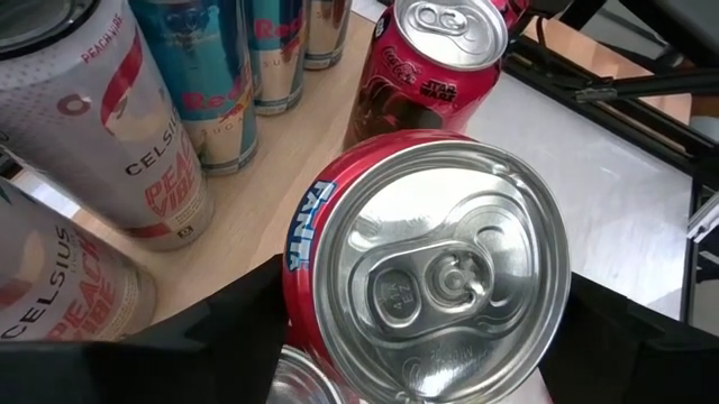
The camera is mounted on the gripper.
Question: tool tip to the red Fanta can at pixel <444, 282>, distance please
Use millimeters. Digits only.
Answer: 37

